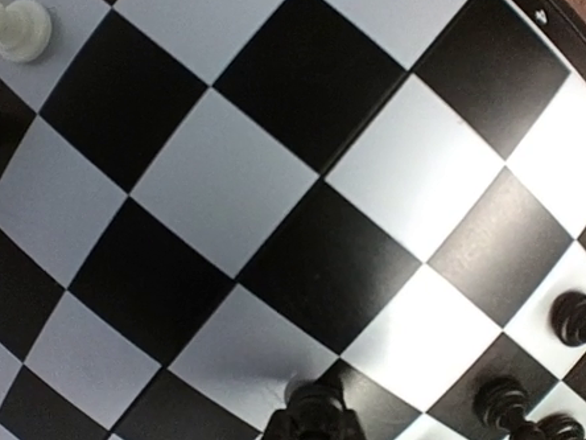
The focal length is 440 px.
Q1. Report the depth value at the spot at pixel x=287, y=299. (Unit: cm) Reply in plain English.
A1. The spot at pixel x=287, y=299 has a depth from the camera of 10.5 cm.

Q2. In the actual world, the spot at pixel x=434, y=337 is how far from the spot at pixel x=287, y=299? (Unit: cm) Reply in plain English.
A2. The real-world distance between the spot at pixel x=434, y=337 and the spot at pixel x=287, y=299 is approximately 3.9 cm.

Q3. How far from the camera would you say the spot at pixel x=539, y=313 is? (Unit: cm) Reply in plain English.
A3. From the viewpoint of this photo, the spot at pixel x=539, y=313 is 10.7 cm away.

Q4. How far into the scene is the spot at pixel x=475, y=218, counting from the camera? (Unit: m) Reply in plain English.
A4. From where the picture was taken, the spot at pixel x=475, y=218 is about 0.101 m away.

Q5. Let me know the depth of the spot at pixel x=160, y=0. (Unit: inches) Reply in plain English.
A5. From the viewpoint of this photo, the spot at pixel x=160, y=0 is 3.6 in away.

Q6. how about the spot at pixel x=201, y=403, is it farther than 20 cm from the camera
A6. No.

